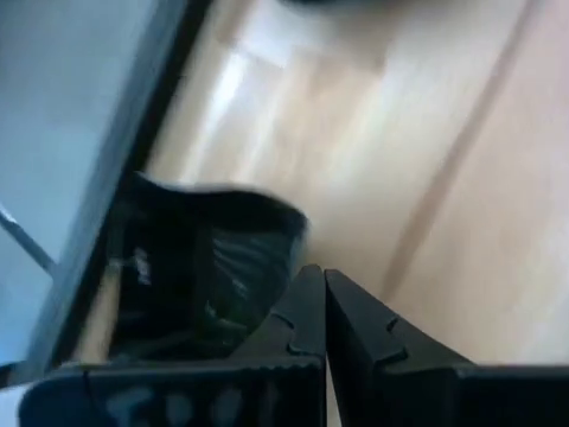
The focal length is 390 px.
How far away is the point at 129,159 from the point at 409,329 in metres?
0.170

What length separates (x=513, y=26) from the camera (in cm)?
12.6

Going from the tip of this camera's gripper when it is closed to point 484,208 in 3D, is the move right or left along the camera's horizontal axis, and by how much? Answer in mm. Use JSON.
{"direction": "right", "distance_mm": 55}

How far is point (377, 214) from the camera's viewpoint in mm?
145

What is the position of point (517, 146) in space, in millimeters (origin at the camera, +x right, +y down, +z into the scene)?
(77, -22, 124)

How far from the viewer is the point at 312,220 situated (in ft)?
0.516

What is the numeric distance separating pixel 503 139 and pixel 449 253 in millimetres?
42

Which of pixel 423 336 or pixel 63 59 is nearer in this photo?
pixel 423 336

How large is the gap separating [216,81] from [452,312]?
144 mm

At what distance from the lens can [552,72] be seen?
12.0cm

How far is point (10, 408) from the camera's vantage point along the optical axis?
0.168 metres

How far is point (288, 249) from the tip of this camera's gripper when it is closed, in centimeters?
4.4

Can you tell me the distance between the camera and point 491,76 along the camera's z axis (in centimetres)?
12.9

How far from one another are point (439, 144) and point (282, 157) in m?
0.064

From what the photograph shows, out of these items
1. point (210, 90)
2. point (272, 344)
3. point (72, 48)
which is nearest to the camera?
point (272, 344)

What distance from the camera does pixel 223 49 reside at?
0.185 meters

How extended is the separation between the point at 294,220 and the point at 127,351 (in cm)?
10.7

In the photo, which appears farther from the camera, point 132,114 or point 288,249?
point 132,114

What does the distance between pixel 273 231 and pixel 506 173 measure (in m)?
0.086

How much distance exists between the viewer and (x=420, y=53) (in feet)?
0.461

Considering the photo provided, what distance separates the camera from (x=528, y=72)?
0.124 meters

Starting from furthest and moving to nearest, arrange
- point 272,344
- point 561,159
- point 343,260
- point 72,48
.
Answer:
point 72,48, point 343,260, point 561,159, point 272,344

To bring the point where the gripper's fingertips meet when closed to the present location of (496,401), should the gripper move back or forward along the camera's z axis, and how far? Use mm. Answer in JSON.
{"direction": "back", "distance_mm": 73}

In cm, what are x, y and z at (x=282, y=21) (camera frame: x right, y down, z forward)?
(-0.1, -8.5, 17.0)

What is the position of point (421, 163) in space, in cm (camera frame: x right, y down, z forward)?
(5.0, -1.8, 13.8)

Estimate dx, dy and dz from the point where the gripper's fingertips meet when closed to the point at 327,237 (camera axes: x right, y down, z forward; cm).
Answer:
(0.5, -1.0, 4.5)

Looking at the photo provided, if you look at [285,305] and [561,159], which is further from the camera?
[561,159]
